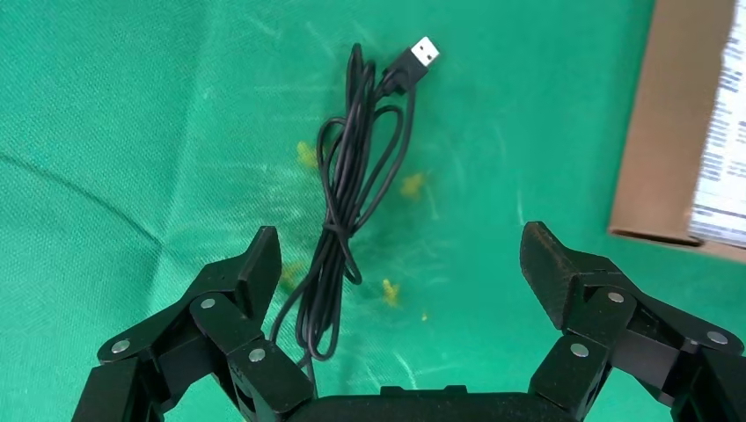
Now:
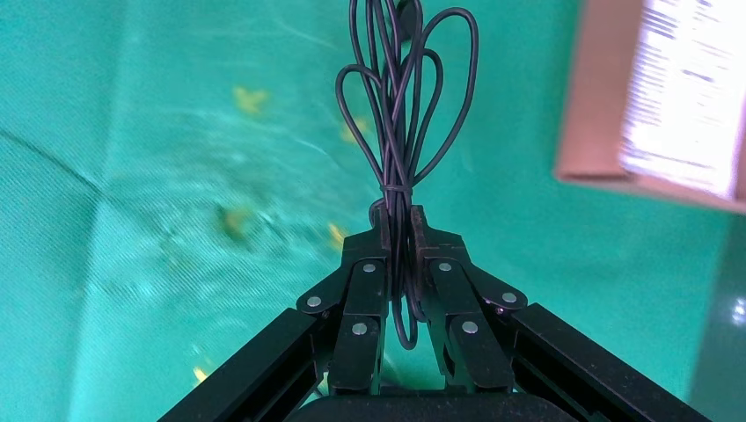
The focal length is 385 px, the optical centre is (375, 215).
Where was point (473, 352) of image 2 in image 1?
on the gripper
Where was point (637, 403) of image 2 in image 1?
on the gripper
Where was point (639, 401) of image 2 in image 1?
on the gripper
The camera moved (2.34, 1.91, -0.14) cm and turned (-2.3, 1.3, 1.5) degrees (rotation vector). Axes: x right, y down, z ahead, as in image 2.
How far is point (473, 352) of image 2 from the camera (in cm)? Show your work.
Match in image 1: it moves with the camera, so can't triangulate
Depth ≈ 8.2 cm
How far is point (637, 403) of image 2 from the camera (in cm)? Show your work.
Match in image 1: it moves with the camera, so can't triangulate
Depth ≈ 7.0 cm
